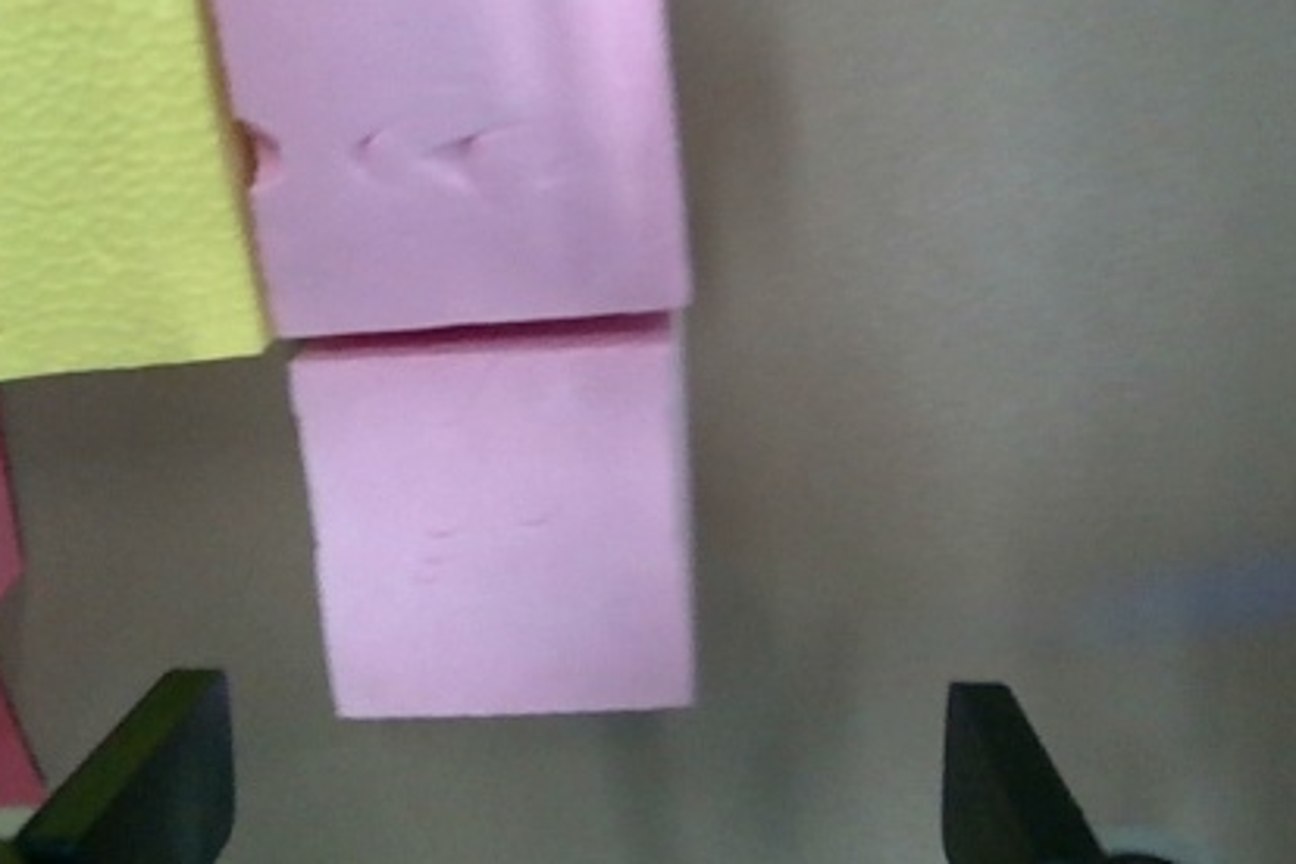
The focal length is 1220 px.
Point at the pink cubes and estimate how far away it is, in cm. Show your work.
Position in the image: (502, 521)
Endpoints: (315, 540), (690, 509)
Apparent span = sqrt((690 - 315)**2 + (540 - 509)**2) = 376 px
Real span ~ 5.8 cm
Depth = focal length * real span / apparent span = 1220 * 5.8 / 376 = 18.8 cm
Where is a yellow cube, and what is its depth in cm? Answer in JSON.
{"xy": [20, 164], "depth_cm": 16.9}
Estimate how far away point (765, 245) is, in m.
0.233
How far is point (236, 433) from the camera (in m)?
0.247
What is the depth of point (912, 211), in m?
0.231
